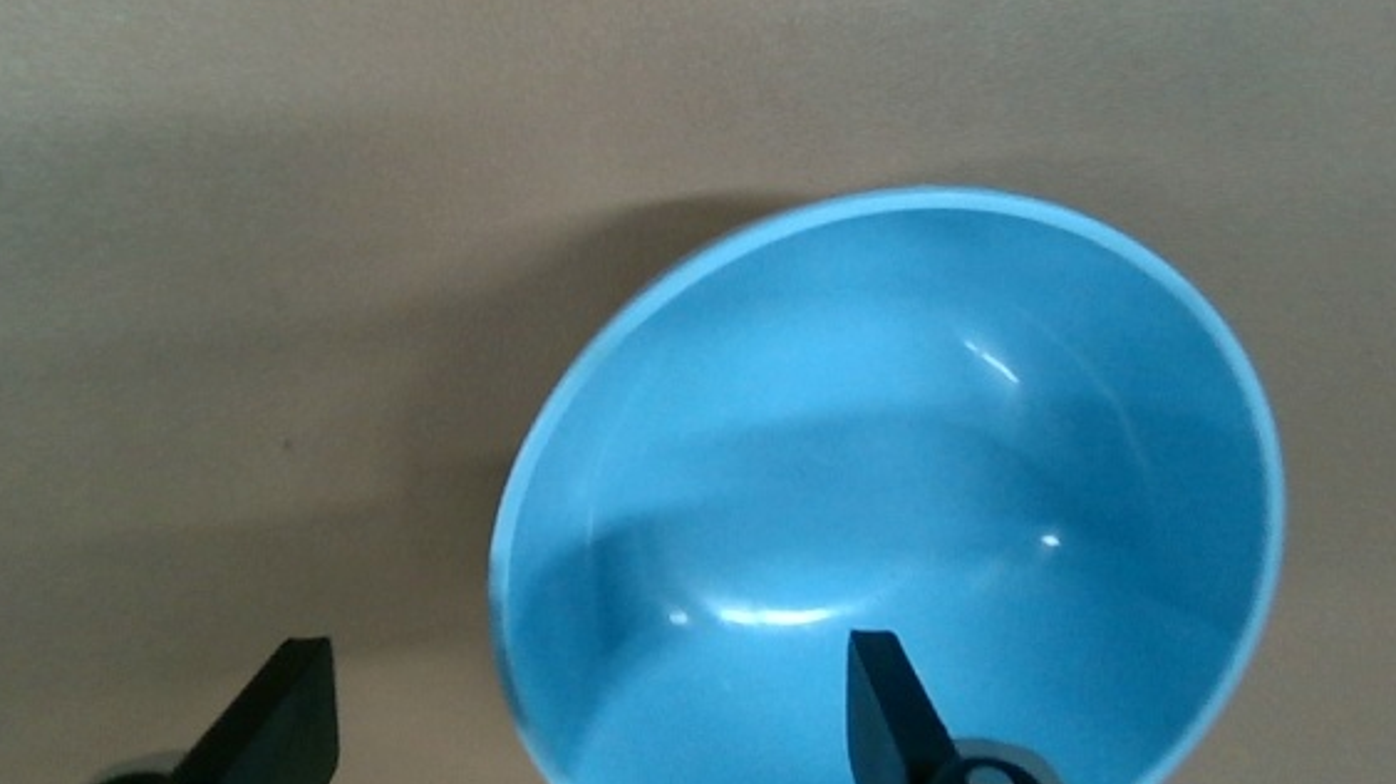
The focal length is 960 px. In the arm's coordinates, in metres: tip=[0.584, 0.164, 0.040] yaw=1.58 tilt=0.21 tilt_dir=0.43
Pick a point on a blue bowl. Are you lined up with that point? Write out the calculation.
Blue bowl: pixel (948, 418)
Spot straight below the gripper: (590, 575)
Offset right in the picture ≈ 0.074 m
Offset up in the picture ≈ 0.026 m
Picture right, in the arm's axes = (cos(yaw), sin(yaw)) = (cos(1.58), sin(1.58)) = (-0.009, 1.000)
Picture up, in the arm's axes = (-sin(yaw), cos(yaw)) = (-1.000, -0.009)
Move = offset right * picture right + offset up * picture up = 0.074 * (-0.009, 1.000) + 0.026 * (-1.000, -0.009) = (-0.027, 0.074) m
New position = tip + move = (0.584, 0.164) + (-0.027, 0.074) = (0.557, 0.238) m
Distance to move = sqrt((-0.027)^2 + 0.074^2) = 0.079 m
Lined up (within 0.02 m)? 0.079 >= 0.02, so no
